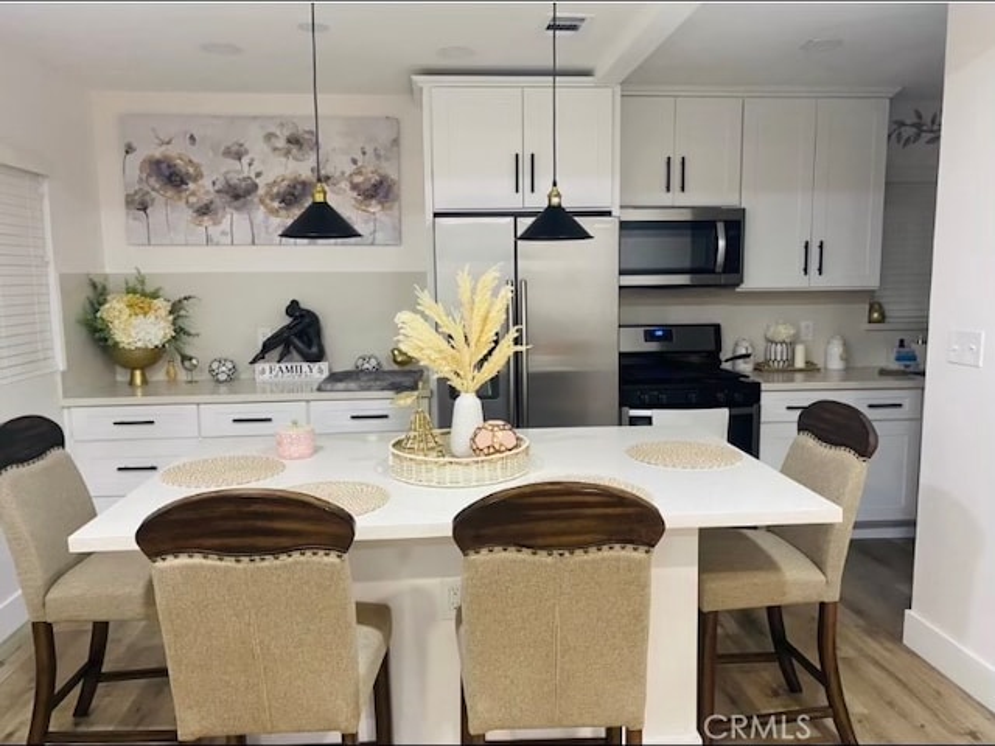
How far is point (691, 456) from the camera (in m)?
2.307
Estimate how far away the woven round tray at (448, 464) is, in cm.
202.3
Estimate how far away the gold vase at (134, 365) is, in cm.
380.9
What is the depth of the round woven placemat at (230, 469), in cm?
217.8
